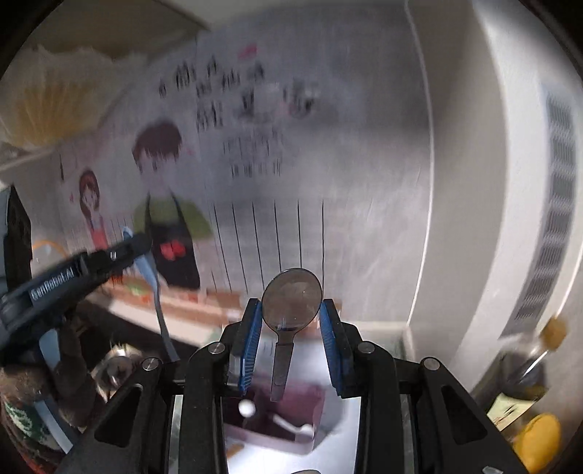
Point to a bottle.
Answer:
(528, 361)

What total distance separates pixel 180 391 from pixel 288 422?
0.299 metres

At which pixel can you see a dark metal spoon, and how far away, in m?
[292, 303], 0.122 m

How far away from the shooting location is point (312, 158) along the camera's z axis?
335mm

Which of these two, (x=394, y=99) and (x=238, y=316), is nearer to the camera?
(x=394, y=99)

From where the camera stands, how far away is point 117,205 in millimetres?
483

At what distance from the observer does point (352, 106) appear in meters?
0.285

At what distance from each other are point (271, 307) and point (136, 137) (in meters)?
0.529

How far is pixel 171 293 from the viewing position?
0.553 metres

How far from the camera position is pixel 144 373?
0.057m

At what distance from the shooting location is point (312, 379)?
0.386 metres

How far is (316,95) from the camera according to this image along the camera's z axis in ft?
0.953

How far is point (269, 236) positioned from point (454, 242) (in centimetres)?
30.6

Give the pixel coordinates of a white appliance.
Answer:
(517, 204)

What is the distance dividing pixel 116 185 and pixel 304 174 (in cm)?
51.0

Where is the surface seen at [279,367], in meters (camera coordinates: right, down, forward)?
(-0.006, 0.069, 0.118)

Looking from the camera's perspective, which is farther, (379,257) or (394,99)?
(379,257)

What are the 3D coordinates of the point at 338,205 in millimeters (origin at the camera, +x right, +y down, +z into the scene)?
(79, -70, 357)

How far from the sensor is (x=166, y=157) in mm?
391

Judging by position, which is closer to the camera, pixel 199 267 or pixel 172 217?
pixel 172 217
